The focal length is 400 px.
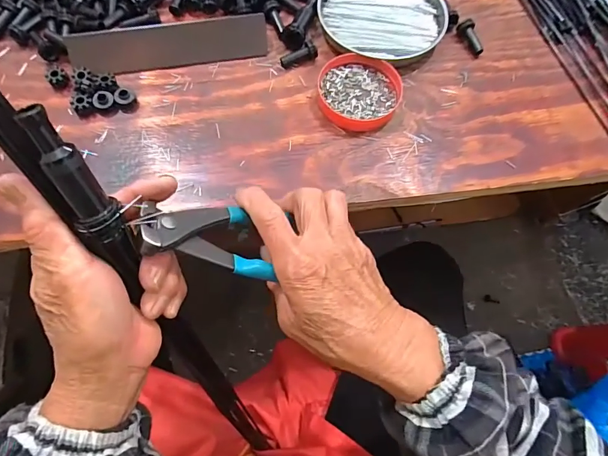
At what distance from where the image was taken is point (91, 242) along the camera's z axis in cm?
21.2

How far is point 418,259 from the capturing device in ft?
1.92

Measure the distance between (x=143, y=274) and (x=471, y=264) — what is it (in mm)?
1122

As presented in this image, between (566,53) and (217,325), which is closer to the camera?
(566,53)

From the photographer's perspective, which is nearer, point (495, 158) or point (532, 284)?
point (495, 158)

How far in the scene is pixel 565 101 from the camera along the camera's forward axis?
0.41 m

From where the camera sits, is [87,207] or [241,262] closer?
[87,207]

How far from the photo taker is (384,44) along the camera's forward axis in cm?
42.0

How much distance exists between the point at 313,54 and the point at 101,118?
0.22 m

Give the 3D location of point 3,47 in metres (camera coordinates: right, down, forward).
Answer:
(-0.304, -0.183, 0.399)

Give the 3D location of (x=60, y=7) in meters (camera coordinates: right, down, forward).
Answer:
(-0.249, -0.226, 0.406)

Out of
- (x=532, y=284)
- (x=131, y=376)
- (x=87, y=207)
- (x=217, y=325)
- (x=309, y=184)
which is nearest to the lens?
(x=87, y=207)

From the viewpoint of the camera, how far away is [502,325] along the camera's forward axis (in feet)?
3.67

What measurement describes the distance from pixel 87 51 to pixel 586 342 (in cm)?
118.9

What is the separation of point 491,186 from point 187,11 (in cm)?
35.6

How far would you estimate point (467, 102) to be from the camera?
1.324 ft

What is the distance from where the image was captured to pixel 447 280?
0.57 m

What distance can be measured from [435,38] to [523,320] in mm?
954

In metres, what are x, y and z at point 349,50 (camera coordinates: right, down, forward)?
(0.045, -0.178, 0.400)

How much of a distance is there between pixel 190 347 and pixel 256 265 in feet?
1.16

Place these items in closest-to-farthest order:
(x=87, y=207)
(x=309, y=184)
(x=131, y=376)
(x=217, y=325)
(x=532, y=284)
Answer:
(x=87, y=207) → (x=131, y=376) → (x=309, y=184) → (x=217, y=325) → (x=532, y=284)

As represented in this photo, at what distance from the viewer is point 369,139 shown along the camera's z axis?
375 millimetres

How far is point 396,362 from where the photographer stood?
24.2 cm
